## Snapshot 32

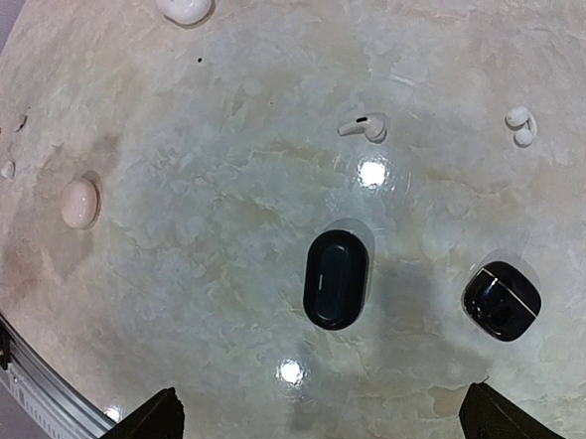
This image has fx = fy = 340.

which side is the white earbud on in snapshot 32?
right
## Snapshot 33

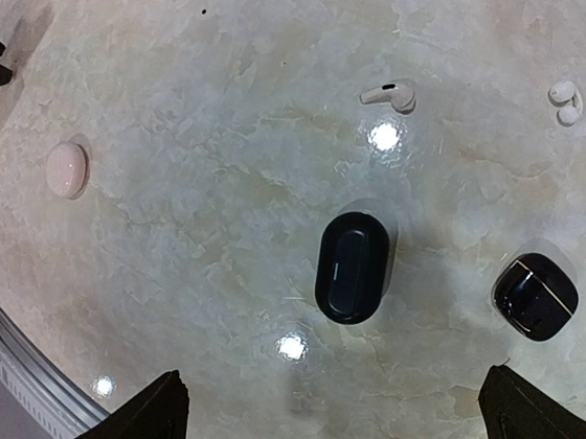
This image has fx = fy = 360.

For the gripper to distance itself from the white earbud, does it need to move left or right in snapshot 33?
left
